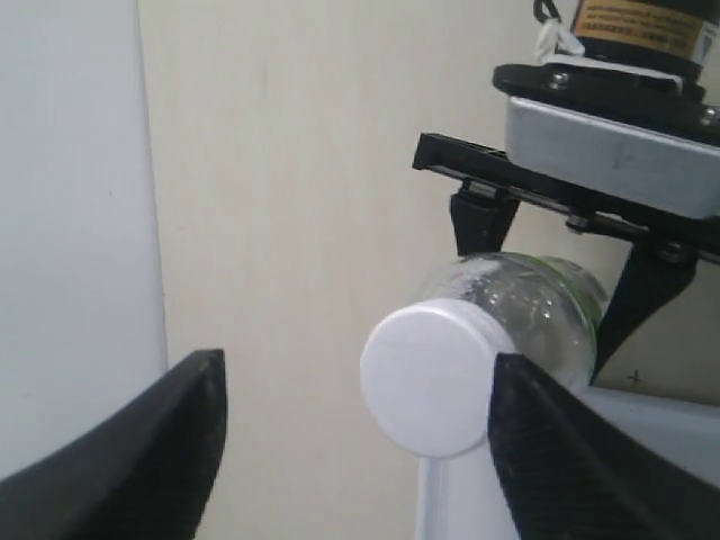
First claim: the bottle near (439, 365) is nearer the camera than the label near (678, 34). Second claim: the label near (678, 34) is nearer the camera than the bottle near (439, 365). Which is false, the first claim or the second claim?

the second claim

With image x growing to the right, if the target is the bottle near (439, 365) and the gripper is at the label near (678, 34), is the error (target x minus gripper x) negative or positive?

negative

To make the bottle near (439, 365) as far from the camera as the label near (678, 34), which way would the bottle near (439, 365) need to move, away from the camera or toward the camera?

away from the camera

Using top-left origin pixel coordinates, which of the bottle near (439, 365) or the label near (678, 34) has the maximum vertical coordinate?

the bottle

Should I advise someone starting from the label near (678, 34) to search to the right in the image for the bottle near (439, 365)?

no

